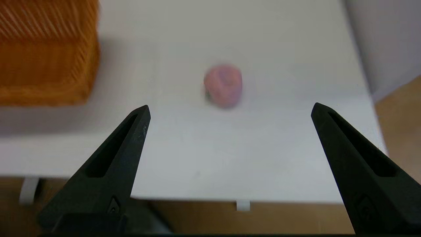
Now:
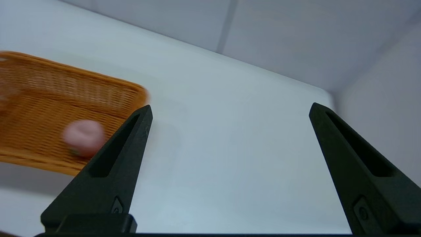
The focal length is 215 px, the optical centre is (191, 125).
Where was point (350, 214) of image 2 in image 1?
on the gripper
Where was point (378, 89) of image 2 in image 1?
out of view
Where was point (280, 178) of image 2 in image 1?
[257, 76]
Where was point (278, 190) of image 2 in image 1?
[257, 87]
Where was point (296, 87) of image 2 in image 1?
out of view
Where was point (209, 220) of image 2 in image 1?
[190, 127]
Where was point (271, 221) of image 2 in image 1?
[256, 115]
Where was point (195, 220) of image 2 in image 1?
[175, 129]
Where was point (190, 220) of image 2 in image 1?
[170, 131]
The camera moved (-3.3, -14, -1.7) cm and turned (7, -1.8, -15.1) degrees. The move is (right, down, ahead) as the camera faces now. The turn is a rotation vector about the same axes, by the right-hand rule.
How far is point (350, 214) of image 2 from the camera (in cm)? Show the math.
Same point in image 1: it moves with the camera, so can't triangulate
Estimated depth ≈ 8.8 cm
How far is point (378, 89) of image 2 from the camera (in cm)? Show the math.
Same point in image 1: out of view, so can't triangulate
Estimated depth ≈ 59.4 cm
